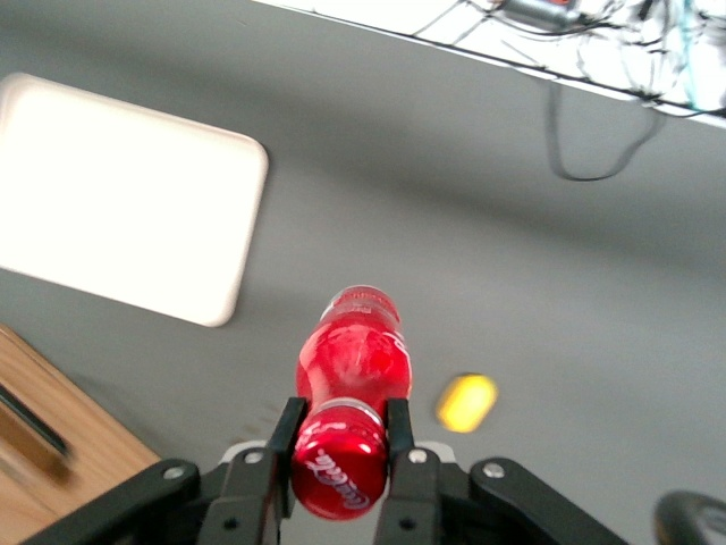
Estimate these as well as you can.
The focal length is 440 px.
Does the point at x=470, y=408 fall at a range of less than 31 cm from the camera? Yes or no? no
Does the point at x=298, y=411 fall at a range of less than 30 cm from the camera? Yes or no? yes
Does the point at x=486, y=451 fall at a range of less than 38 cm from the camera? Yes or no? no
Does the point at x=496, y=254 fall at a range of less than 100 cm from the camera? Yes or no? yes
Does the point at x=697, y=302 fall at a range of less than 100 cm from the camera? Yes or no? yes
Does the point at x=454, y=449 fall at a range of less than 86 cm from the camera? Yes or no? yes
